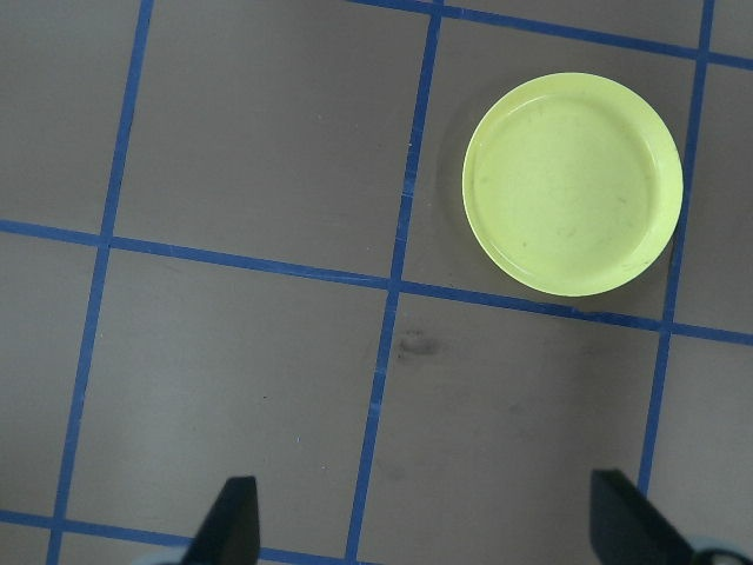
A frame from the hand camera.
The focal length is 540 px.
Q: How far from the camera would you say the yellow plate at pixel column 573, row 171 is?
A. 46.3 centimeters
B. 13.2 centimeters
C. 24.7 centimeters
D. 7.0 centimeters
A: A
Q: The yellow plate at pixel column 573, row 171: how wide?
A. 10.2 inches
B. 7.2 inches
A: B
